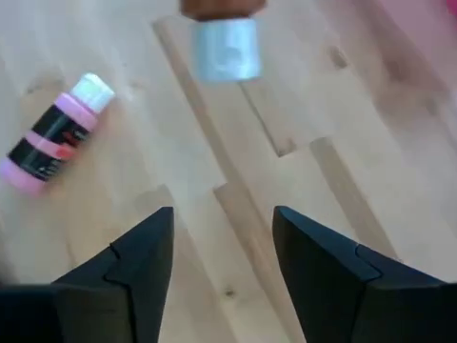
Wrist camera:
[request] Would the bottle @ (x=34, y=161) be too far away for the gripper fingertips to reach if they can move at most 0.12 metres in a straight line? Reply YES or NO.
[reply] YES
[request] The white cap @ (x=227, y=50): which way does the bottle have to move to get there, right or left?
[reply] right
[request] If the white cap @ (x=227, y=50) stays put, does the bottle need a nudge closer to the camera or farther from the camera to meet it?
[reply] closer
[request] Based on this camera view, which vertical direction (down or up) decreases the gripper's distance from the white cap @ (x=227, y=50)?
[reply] up
